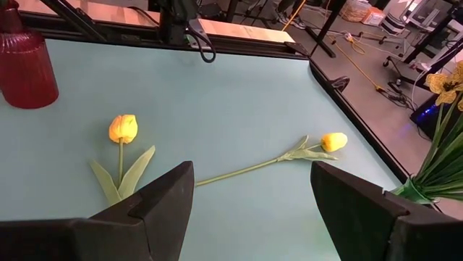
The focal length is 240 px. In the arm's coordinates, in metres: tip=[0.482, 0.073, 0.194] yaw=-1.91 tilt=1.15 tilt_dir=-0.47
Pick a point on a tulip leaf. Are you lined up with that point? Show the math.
Tulip leaf: pixel (131, 178)
Spot straight below the gripper: below the picture
Offset right in the picture ≈ -0.087 m
Offset up in the picture ≈ 0.087 m
Picture right, in the arm's axes = (cos(yaw), sin(yaw)) = (cos(-1.91), sin(-1.91)) = (-0.333, -0.943)
Picture up, in the arm's axes = (-sin(yaw), cos(yaw)) = (0.943, -0.333)
Move = offset right * picture right + offset up * picture up = -0.087 * (-0.333, -0.943) + 0.087 * (0.943, -0.333) = (0.111, 0.053) m
Goal = tip + move = (0.482, 0.073) + (0.111, 0.053) = (0.593, 0.126) m
Distance to move = sqrt(0.111^2 + 0.053^2) = 0.123 m
Lined up (within 0.02 m)? 0.123 >= 0.02, so no
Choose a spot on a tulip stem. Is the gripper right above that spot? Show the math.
Tulip stem: pixel (226, 176)
Spot straight below the gripper: below the picture
Offset right in the picture ≈ 0.032 m
Offset up in the picture ≈ 0.128 m
Picture right, in the arm's axes = (cos(yaw), sin(yaw)) = (cos(-1.91), sin(-1.91)) = (-0.333, -0.943)
Picture up, in the arm's axes = (-sin(yaw), cos(yaw)) = (0.943, -0.333)
Move = offset right * picture right + offset up * picture up = 0.032 * (-0.333, -0.943) + 0.128 * (0.943, -0.333) = (0.110, -0.073) m
Goal = tip + move = (0.482, 0.073) + (0.110, -0.073) = (0.592, 0.000) m
Distance to move = sqrt(0.110^2 + (-0.073)^2) = 0.132 m
Lined up (within 0.02 m)? 0.132 >= 0.02, so no
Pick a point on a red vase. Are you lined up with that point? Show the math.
Red vase: pixel (27, 82)
Spot straight below the gripper: below the picture
Offset right in the picture ≈ -0.232 m
Offset up in the picture ≈ 0.173 m
Picture right, in the arm's axes = (cos(yaw), sin(yaw)) = (cos(-1.91), sin(-1.91)) = (-0.333, -0.943)
Picture up, in the arm's axes = (-sin(yaw), cos(yaw)) = (0.943, -0.333)
Move = offset right * picture right + offset up * picture up = -0.232 * (-0.333, -0.943) + 0.173 * (0.943, -0.333) = (0.240, 0.161) m
Goal = tip + move = (0.482, 0.073) + (0.240, 0.161) = (0.722, 0.234) m
Distance to move = sqrt(0.240^2 + 0.161^2) = 0.289 m
Lined up (within 0.02 m)? 0.289 >= 0.02, so no
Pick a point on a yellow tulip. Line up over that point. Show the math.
Yellow tulip: pixel (333, 140)
Spot straight below the gripper: below the picture
Offset right in the picture ≈ 0.229 m
Offset up in the picture ≈ 0.227 m
Picture right, in the arm's axes = (cos(yaw), sin(yaw)) = (cos(-1.91), sin(-1.91)) = (-0.333, -0.943)
Picture up, in the arm's axes = (-sin(yaw), cos(yaw)) = (0.943, -0.333)
Move = offset right * picture right + offset up * picture up = 0.229 * (-0.333, -0.943) + 0.227 * (0.943, -0.333) = (0.138, -0.292) m
Goal = tip + move = (0.482, 0.073) + (0.138, -0.292) = (0.620, -0.219) m
Distance to move = sqrt(0.138^2 + (-0.292)^2) = 0.323 m
Lined up before moving (within 0.02 m)? 0.323 >= 0.02, so no
